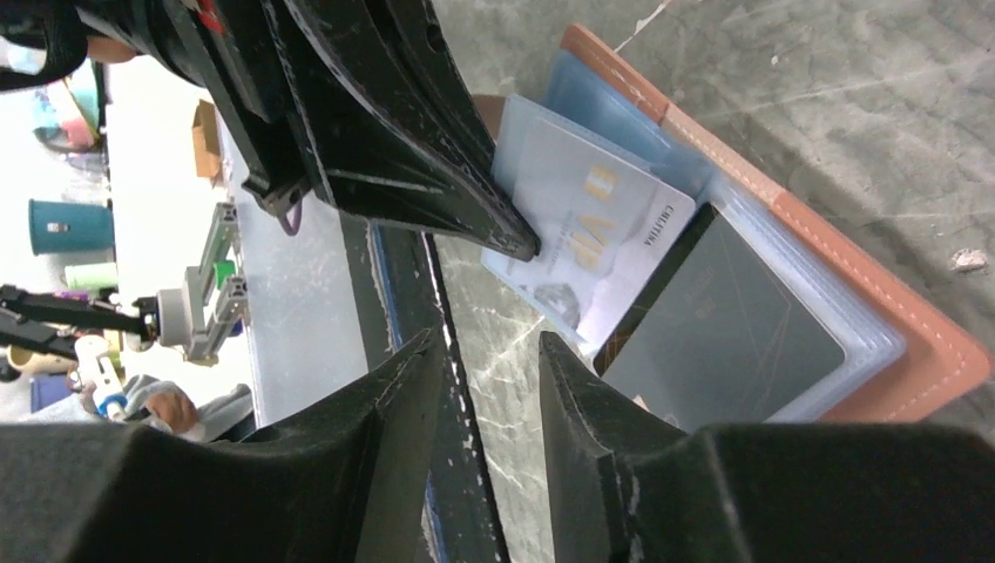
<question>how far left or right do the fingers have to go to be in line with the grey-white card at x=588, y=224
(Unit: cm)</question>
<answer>Right: 3.3cm</answer>
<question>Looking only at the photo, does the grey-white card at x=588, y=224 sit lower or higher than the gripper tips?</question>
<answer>Higher</answer>
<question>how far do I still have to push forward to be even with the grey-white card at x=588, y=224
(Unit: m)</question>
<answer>0.042m</answer>
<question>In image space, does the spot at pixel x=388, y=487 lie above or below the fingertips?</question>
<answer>Below</answer>
